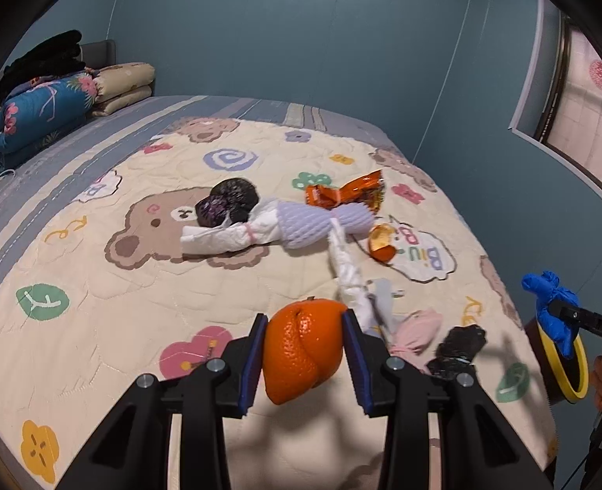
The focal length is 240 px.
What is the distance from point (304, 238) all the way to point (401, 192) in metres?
0.33

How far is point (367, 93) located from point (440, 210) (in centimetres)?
129.3

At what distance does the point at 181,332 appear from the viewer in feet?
0.65

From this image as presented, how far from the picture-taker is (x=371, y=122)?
148.9 centimetres

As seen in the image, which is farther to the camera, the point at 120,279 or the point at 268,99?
the point at 268,99

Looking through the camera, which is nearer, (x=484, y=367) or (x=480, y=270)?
(x=484, y=367)

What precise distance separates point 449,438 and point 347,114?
1748 millimetres

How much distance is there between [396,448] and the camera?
1.52 inches

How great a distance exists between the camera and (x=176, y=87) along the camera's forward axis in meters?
1.35

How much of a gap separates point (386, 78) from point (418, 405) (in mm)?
1769

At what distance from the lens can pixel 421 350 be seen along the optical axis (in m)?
0.21

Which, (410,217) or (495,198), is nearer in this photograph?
(410,217)

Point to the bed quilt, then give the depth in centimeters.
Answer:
(108,346), 15.7 centimeters

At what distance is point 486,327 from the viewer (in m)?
0.26

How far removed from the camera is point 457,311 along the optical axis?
11.01 inches

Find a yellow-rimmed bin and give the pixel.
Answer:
(578,369)

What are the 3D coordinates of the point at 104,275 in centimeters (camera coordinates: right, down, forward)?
(-23.2, 3.2, 21.2)

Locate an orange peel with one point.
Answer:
(302,346)

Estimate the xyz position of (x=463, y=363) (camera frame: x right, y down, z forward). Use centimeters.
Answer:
(16.3, 11.6, 17.8)

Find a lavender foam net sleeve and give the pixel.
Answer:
[324, 226]

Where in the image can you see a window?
(586,111)

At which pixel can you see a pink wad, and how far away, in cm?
(417, 332), 22.5 cm

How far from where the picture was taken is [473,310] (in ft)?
0.93
